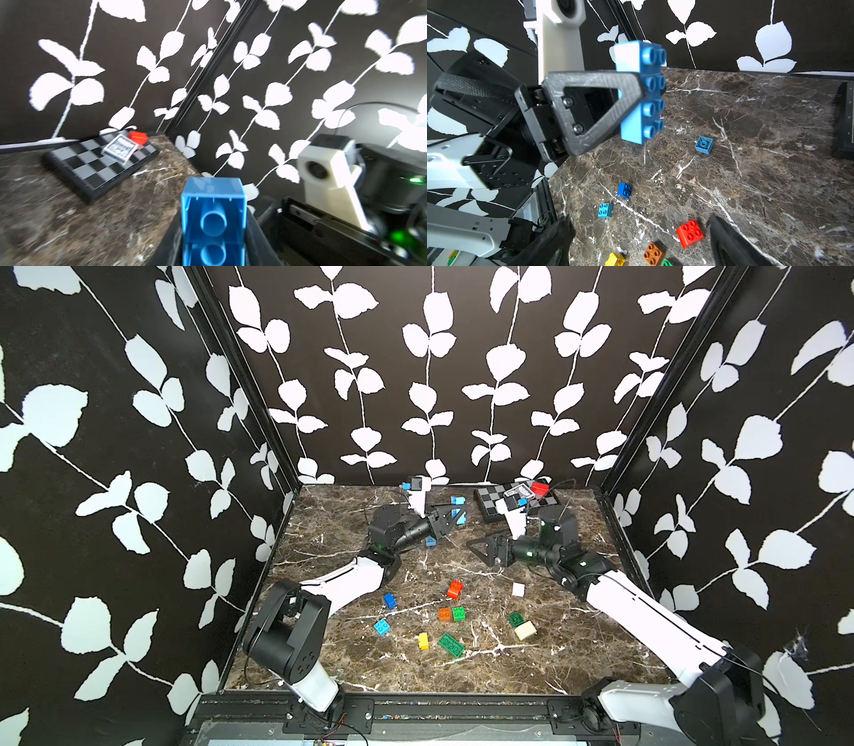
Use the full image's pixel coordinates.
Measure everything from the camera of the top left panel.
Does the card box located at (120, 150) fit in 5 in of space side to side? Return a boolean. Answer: True
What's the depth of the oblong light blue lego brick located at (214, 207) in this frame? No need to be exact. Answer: Approximately 3 in.
